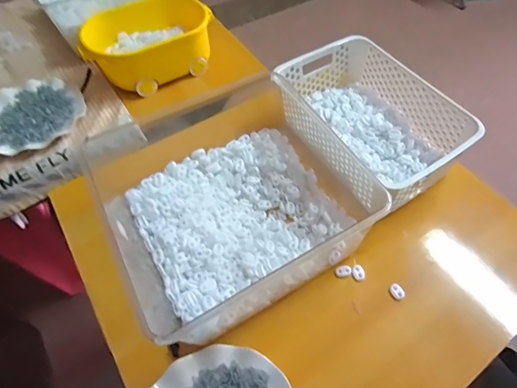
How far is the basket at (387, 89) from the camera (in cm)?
63.5
